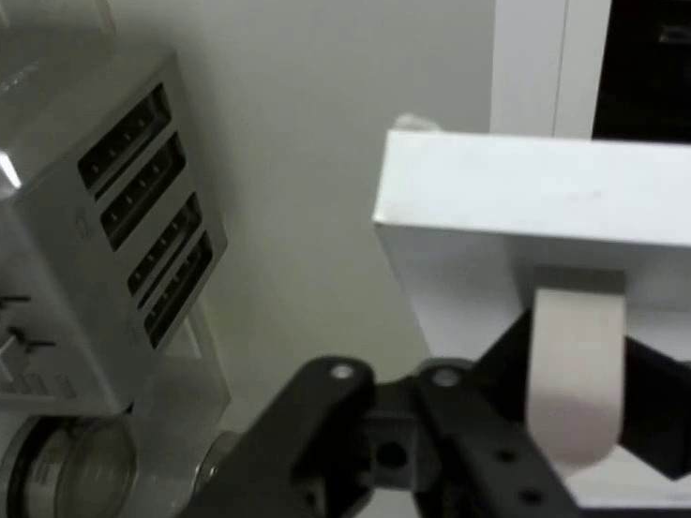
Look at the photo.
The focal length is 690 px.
Under 10 in from the camera, the spot at pixel (20, 160)? Answer in JSON. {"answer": false}
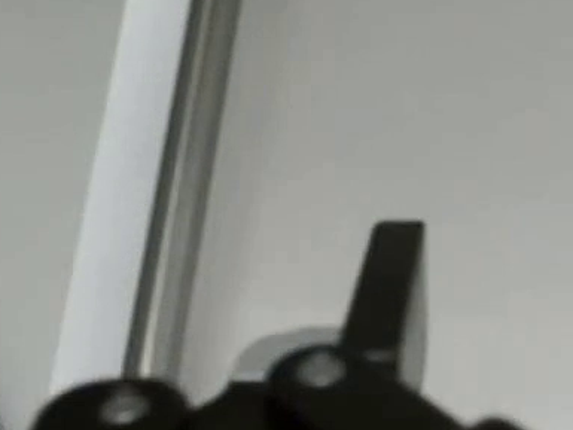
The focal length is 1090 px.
Under 10 in from the camera, the spot at pixel (448, 182)? Answer in JSON. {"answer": false}
